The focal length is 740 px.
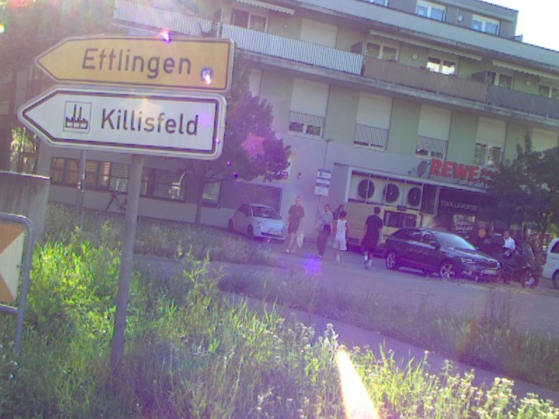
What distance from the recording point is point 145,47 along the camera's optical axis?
34.9 meters

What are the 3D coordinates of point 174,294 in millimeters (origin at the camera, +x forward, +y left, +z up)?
(8441, 1204, -931)

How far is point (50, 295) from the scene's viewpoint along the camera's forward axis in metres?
6.74

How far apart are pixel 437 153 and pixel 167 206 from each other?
15.5m

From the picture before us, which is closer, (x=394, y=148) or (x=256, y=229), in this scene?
(x=256, y=229)

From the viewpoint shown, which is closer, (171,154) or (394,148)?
(171,154)

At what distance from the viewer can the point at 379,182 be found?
39012 mm

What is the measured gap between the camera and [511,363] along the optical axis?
8237 millimetres

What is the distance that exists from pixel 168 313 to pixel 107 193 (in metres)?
28.8

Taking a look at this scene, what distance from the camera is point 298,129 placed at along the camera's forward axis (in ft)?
128

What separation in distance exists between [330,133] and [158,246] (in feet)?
76.6

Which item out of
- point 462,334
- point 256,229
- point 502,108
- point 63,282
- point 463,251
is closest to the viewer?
point 63,282

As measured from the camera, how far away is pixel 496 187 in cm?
3909

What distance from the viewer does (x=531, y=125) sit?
4274 centimetres

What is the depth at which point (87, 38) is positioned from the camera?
28.5 meters

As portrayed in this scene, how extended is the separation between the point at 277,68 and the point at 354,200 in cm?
755

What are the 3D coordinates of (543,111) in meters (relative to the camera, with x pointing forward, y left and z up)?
(41.92, -14.57, 5.24)

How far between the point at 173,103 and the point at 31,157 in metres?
39.0

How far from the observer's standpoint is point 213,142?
4.72 metres

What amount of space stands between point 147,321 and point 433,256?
16.9 meters

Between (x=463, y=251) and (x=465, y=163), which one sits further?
(x=465, y=163)

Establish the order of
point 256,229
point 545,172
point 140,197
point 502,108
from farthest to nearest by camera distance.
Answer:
1. point 502,108
2. point 545,172
3. point 140,197
4. point 256,229

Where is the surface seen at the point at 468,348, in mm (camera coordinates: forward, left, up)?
(8707, -2174, -1556)
